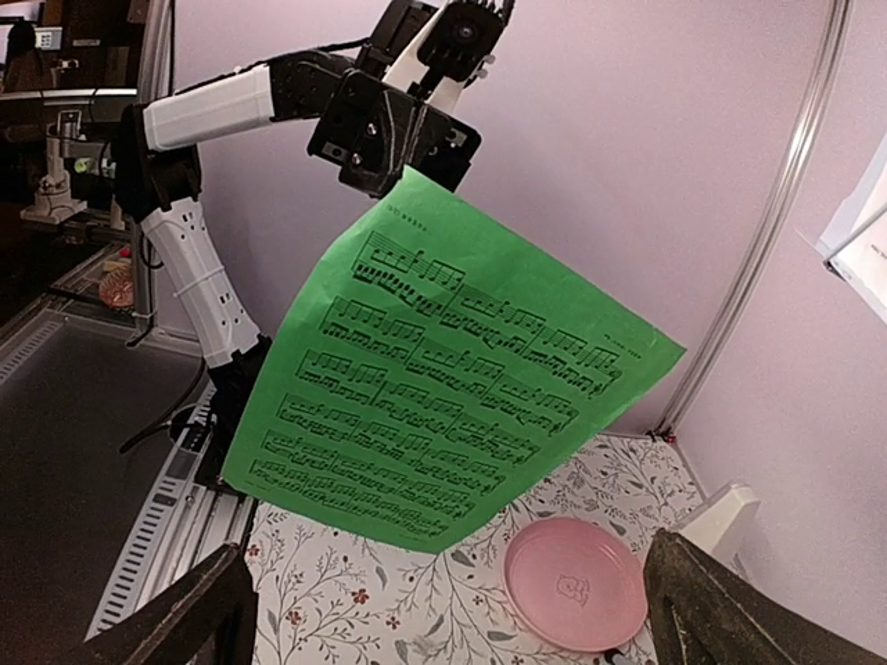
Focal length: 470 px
Operator: Going 7.5 centimetres along the direction the fingers point: short of the green sheet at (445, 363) still? Write 1 for yes and 0 for no.
Robot: 1
